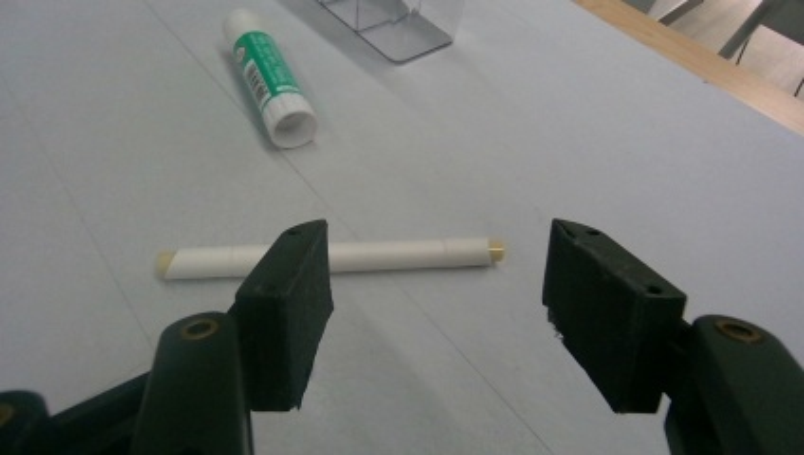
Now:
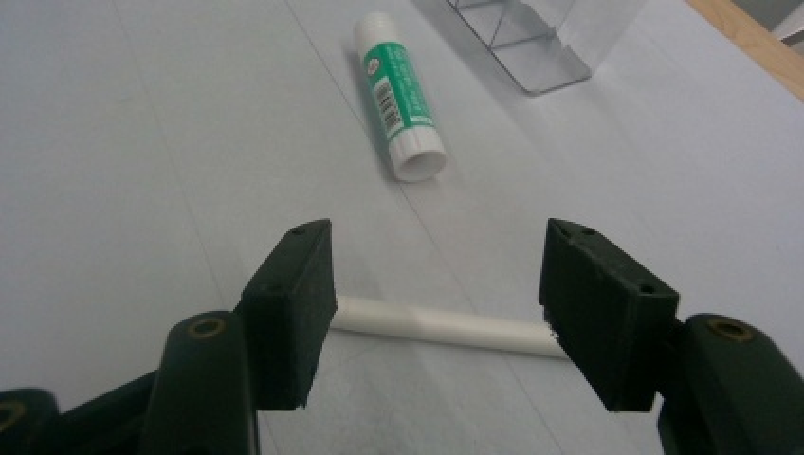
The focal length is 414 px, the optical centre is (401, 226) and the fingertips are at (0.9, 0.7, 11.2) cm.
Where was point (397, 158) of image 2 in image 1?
[269, 125]
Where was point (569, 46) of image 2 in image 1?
[427, 19]
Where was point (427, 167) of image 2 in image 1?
[303, 132]
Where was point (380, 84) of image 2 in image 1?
[247, 66]
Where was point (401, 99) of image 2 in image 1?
[266, 75]
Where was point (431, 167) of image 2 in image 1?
[306, 131]
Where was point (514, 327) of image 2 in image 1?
[400, 247]
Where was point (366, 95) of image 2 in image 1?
[241, 82]
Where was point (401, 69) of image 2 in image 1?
[265, 51]
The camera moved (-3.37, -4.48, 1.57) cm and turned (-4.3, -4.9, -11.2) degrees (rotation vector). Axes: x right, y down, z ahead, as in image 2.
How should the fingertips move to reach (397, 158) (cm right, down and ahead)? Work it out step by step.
In image 1: (269, 125)
Lens distortion: small
With the camera's turn undone = (269, 125) rotated by (4.3, 4.9, 11.2) degrees = (329, 74)
Shift in y = 74 - 158 = -84 px
Pixels from centre = 74 - 226 = -152 px
Depth = (focal length * move down - pixels from centre * move ahead) / shift = (414 * (-4.48) - (-152) * 1.57) / (-84) = (-1854.72 - (-238.64)) / (-84) = -1616.08 / (-84) = 19.2 cm
Right of the camera = (x - centre x) * depth / focal length = (397 - 401) * 19.2 / 414 = -0.2 cm
Down from the camera = (y - centre y) * depth / focal length = (158 - 226) * 19.2 / 414 = -3.2 cm
From the fingertips = (right, down, depth) - fingertips = (-0.2, -3.2, 19.2) - (0.9, 0.7, 11.2) = (-1.1, -3.9, 8.0) cm
Between the fingers? no
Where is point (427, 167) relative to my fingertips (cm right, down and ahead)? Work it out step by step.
In image 1: (303, 132)
Lens distortion: small
With the camera's turn undone = (303, 132) rotated by (4.3, 4.9, 11.2) degrees = (361, 86)
Shift in y = 86 - 167 = -81 px
Pixels from centre = 86 - 226 = -140 px
Depth = (focal length * move down - pixels from centre * move ahead) / shift = (414 * (-4.48) - (-140) * 1.57) / (-81) = (-1854.72 - (-219.8)) / (-81) = -1634.92 / (-81) = 20.2 cm
Right of the camera = (x - centre x) * depth / focal length = (427 - 401) * 20.2 / 414 = 1.3 cm
Down from the camera = (y - centre y) * depth / focal length = (167 - 226) * 20.2 / 414 = -2.9 cm
From the fingertips = (right, down, depth) - fingertips = (1.3, -2.9, 20.2) - (0.9, 0.7, 11.2) = (0.4, -3.6, 9.0) cm
Between the fingers? no
